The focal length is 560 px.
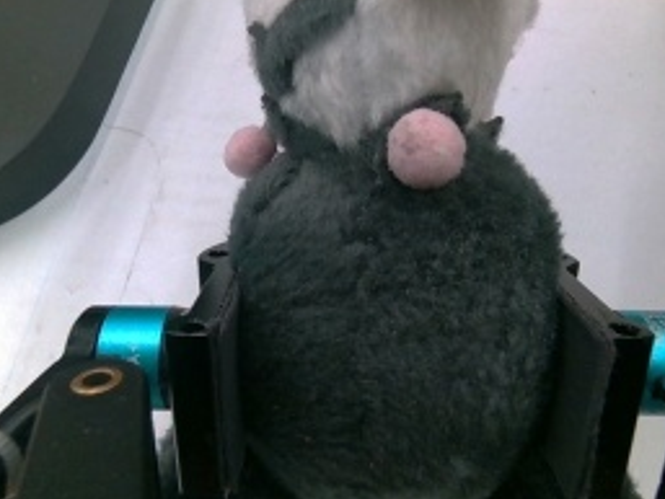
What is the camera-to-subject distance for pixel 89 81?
0.26 m

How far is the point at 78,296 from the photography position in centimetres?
23.8

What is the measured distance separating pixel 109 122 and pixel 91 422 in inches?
9.41

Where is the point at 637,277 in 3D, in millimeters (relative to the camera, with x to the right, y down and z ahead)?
(121, 11, 223)

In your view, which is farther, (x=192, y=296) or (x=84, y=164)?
(x=84, y=164)

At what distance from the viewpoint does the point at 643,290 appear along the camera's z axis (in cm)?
22.1

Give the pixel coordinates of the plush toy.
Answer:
[386,296]

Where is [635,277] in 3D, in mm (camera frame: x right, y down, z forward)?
(120, 11, 223)

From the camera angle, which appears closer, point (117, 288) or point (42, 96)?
point (117, 288)

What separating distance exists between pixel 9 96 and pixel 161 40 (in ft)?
0.27

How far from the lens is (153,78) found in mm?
278

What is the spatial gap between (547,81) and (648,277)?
0.10 m

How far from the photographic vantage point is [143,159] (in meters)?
0.26

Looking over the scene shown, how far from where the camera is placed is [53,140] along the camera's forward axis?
24.3 centimetres

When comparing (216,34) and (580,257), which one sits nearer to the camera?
(580,257)

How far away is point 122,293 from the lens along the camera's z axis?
237 millimetres

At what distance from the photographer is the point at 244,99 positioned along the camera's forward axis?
0.27 m

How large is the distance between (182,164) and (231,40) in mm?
74
